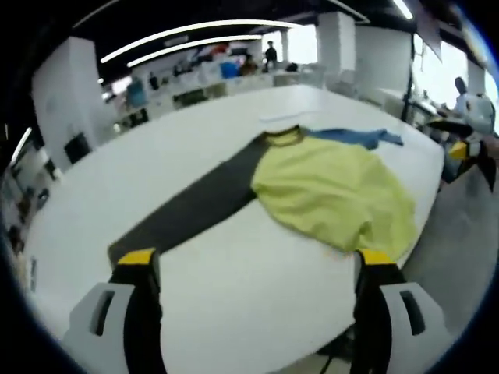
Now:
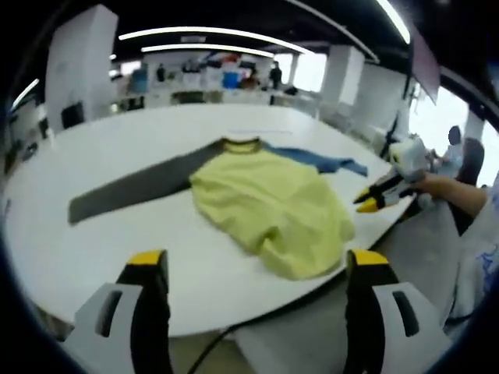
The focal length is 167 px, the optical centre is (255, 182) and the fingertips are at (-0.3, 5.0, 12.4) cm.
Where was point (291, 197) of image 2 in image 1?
[360, 184]
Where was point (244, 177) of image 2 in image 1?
[308, 172]
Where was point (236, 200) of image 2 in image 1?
[317, 202]
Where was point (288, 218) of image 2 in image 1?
[370, 208]
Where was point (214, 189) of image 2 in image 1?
[287, 194]
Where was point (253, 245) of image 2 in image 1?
[349, 244]
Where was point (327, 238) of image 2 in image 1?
[398, 219]
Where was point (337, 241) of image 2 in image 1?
[408, 220]
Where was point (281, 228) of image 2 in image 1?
[371, 221]
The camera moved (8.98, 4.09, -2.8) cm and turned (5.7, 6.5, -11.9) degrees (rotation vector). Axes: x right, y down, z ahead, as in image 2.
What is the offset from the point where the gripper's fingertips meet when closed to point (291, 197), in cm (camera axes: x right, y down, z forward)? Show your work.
Match in image 1: (360, 184)
Lens distortion: too large to triangulate
Depth ≈ 32.4 cm
Right of the camera ≈ 7.2 cm
Down from the camera ≈ 3.0 cm
From the fingertips = (right, down, depth) - fingertips = (7.2, 3.0, 32.4) - (-0.3, 5.0, 12.4) = (7.5, -2.0, 20.0) cm
Between the fingers? no
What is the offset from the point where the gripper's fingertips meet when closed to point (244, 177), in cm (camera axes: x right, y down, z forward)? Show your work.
Match in image 1: (308, 172)
Lens distortion: small
Without the rotation = (308, 172) rotated by (-5.7, -6.5, 11.9) degrees = (287, 197)
Shift in x = 287 - 244 = 43 px
Pixels from centre = 287 - 255 = 32 px
Depth = (focal length · move right - pixels from centre · move ahead) / shift = (167 · 8.98 - 32 · (-2.8)) / 43 = (1499.66 - (-89.6)) / 43 = 1589.26 / 43 = 37.0 cm
Right of the camera = (x - centre x) · depth / focal length = (244 - 255) · 37.0 / 167 = -2.4 cm
Down from the camera = (y - centre y) · depth / focal length = (177 - 182) · 37.0 / 167 = -1.1 cm
From the fingertips = (right, down, depth) - fingertips = (-2.4, -1.1, 37.0) - (-0.3, 5.0, 12.4) = (-2.1, -6.1, 24.6) cm
Between the fingers? no
